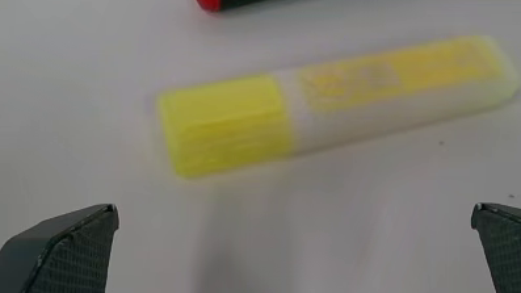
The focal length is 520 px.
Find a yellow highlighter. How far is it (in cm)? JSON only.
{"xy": [261, 117], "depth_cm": 14.7}
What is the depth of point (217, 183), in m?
0.145
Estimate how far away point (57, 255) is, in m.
0.073
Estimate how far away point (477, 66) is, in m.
0.164
